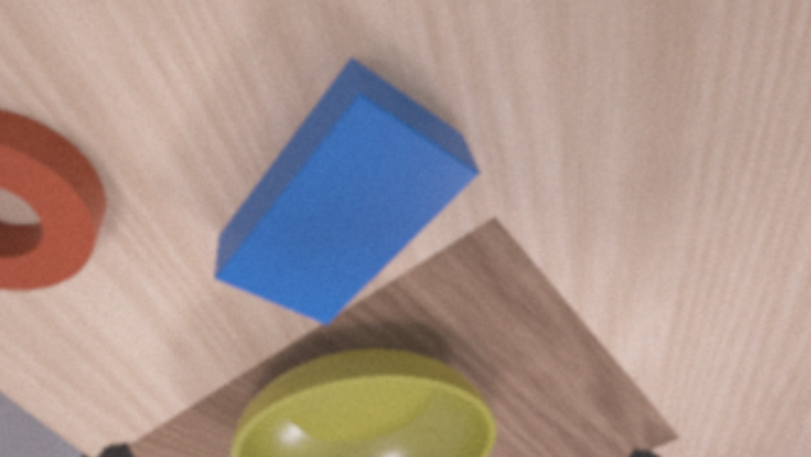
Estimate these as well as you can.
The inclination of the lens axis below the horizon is 49 degrees.
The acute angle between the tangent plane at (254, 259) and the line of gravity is 89 degrees.
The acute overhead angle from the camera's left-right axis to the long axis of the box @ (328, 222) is 49 degrees.
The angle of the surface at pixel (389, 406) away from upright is 90 degrees.
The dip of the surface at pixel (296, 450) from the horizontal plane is 37 degrees.
